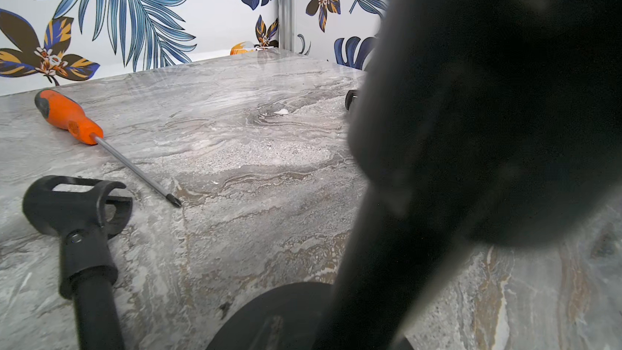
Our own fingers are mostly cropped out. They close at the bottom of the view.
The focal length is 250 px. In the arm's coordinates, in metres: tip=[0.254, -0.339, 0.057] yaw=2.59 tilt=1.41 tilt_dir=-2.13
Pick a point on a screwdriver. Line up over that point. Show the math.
Screwdriver: at (60, 111)
Spot straight below the gripper: (316, 329)
Offset right in the picture ≈ -0.272 m
Offset up in the picture ≈ 0.211 m
Picture right, in the arm's axes = (cos(yaw), sin(yaw)) = (cos(2.59), sin(2.59)) = (-0.852, 0.524)
Picture up, in the arm's axes = (-sin(yaw), cos(yaw)) = (-0.524, -0.852)
Move = offset right × picture right + offset up × picture up = -0.272 × (-0.852, 0.524) + 0.211 × (-0.524, -0.852) = (0.121, -0.322) m
Target = tip + move = (0.254, -0.339) + (0.121, -0.322) = (0.375, -0.661) m
Length of the move = √(0.121² + (-0.322)²) = 0.344 m
Lined up before moving (within 0.02 m)? 0.344 ≥ 0.02, so no
